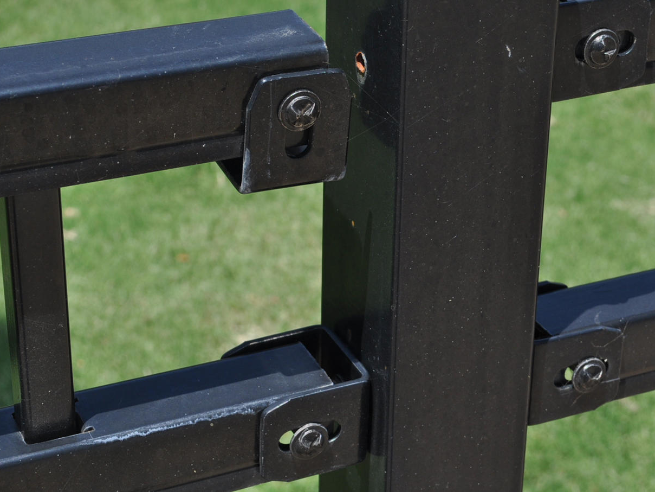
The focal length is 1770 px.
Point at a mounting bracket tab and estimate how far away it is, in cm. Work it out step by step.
Location: (291, 143)
Endpoints: (241, 192), (344, 72)
Size in the image = √((344 - 241)² + (192 - 72)²) = 158 px
Real size ≈ 4.6 cm
Depth = focal length · real size / size in the image = 1770 · 4.6 / 158 = 51.5 cm
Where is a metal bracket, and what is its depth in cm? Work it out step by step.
Location: (315, 411)
Endpoints: (305, 477), (328, 328)
Size in the image = √((328 - 305)² + (477 - 328)²) = 151 px
Real size ≈ 4.8 cm
Depth = focal length · real size / size in the image = 1770 · 4.8 / 151 = 56.3 cm
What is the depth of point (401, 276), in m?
0.543
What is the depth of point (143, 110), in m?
0.498
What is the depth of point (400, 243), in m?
0.539
